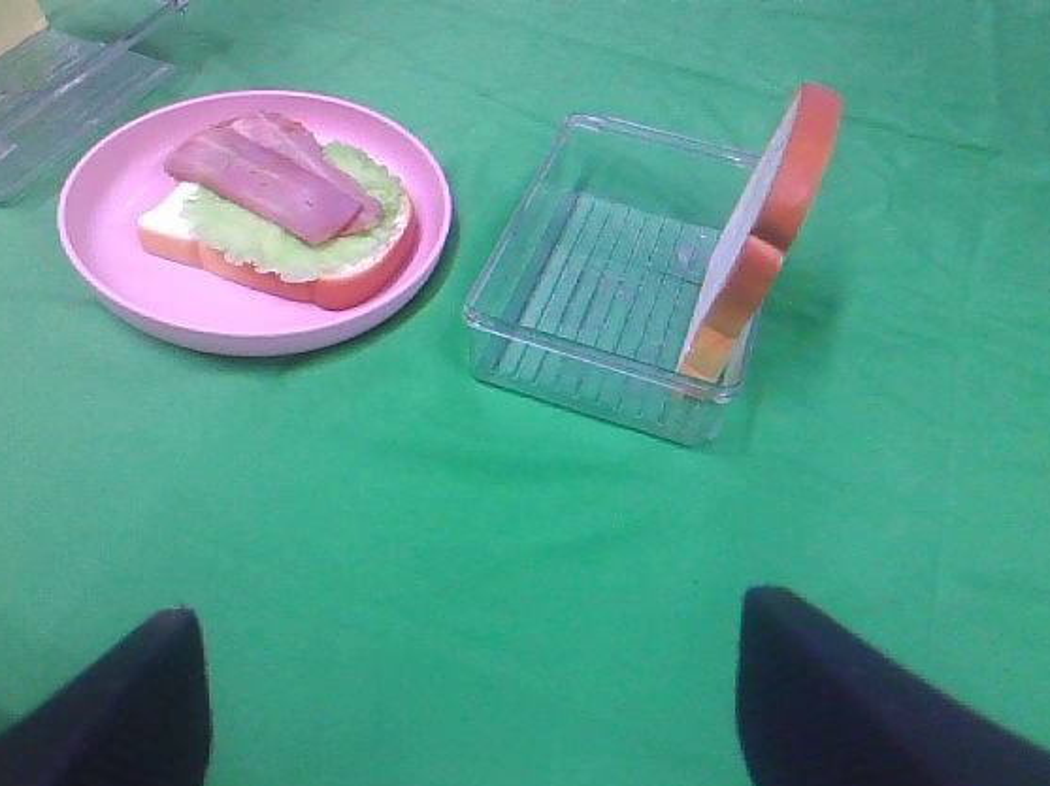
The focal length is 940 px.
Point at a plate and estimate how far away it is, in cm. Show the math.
Position in the image: (185, 306)
Endpoints: (59, 223), (449, 223)
Span in pixels = 449 - 59 = 390 px
Actual span: about 20.2 cm
Depth = focal length * actual span / span in pixels = 940 * 20.2 / 390 = 48.7 cm
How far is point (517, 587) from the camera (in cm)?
39.5
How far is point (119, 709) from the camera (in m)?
0.092
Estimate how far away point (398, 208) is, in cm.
51.2
